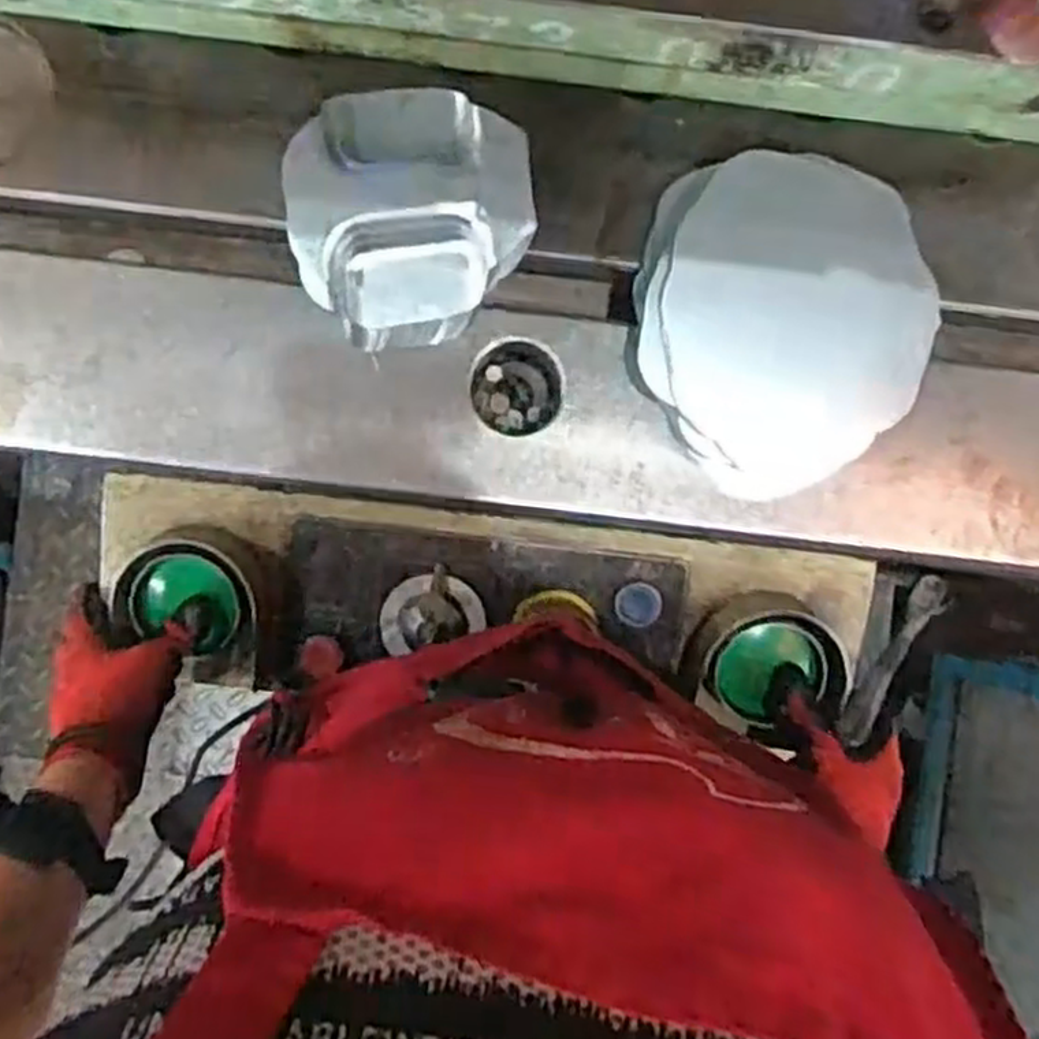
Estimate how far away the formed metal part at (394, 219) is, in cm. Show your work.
Endpoints: (412, 87), (412, 347)
Actual size ≈ 12.7 cm
Size in the image = 347 - 87 = 260 px
Focal length ≈ 1000 px
Distance from the camera = focal length * actual size / size in the image = 1000 * 12.7 / 260 = 48.8 cm
